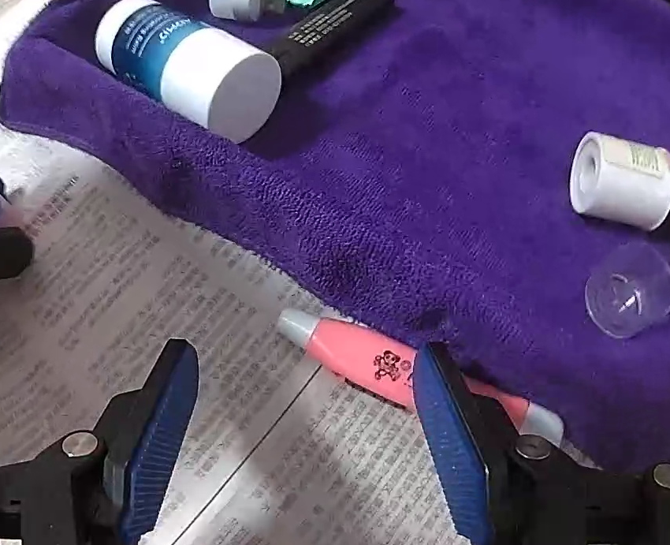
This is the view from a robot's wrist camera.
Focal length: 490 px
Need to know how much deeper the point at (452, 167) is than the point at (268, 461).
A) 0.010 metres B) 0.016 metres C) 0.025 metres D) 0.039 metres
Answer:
D
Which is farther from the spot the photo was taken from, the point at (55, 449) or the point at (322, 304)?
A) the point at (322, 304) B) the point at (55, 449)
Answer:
A
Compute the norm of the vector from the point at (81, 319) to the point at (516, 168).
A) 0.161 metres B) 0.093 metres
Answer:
A
